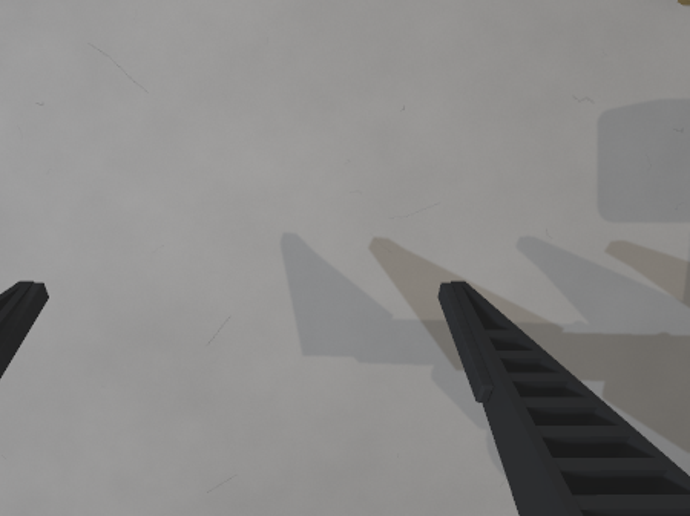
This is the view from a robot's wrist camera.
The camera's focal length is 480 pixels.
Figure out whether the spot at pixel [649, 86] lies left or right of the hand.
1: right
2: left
1: right
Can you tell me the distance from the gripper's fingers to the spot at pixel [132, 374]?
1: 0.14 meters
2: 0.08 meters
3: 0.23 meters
1: 0.14 meters
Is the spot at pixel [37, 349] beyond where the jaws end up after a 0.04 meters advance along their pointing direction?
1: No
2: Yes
2: Yes
